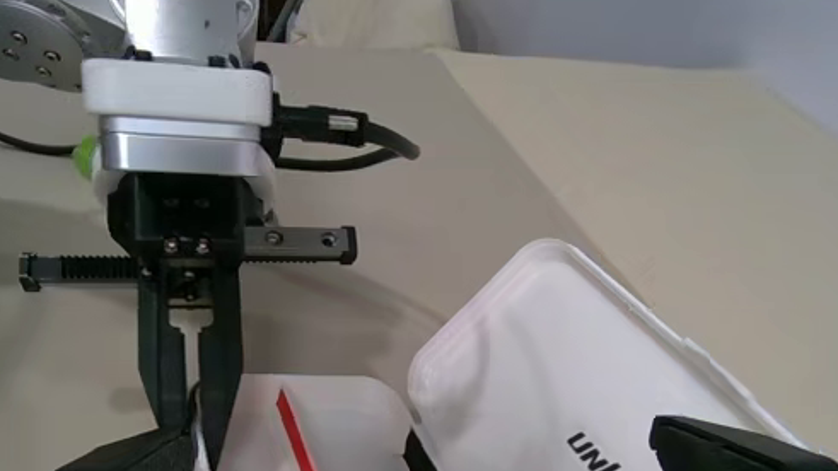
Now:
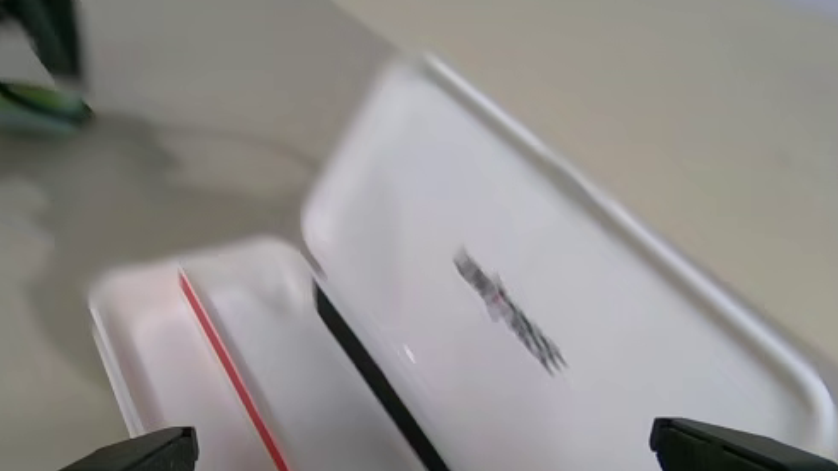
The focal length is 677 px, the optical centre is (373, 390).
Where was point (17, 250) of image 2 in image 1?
hidden
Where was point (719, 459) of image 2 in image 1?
on the gripper
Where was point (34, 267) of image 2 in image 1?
hidden
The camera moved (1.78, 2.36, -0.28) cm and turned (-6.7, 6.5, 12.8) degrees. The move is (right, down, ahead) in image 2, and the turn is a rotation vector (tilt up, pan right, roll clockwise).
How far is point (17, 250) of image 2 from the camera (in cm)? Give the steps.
In image 1: hidden, so can't triangulate
Depth ≈ 29.7 cm
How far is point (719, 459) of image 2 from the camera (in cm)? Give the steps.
In image 1: it moves with the camera, so can't triangulate
Depth ≈ 8.5 cm
